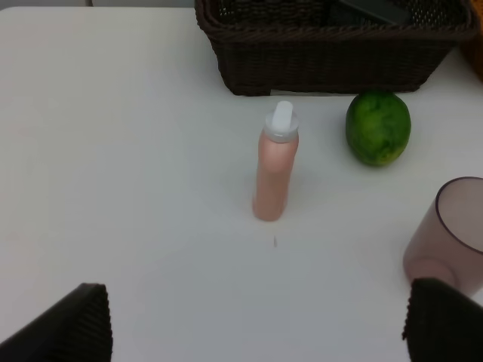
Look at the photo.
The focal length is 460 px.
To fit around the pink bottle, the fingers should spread 2.8 centimetres.
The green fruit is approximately 6.1 centimetres in width.
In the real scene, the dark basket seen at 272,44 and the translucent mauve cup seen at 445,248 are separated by 26.0 centimetres, point to point.
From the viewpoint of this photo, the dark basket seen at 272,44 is 46.8 centimetres away.
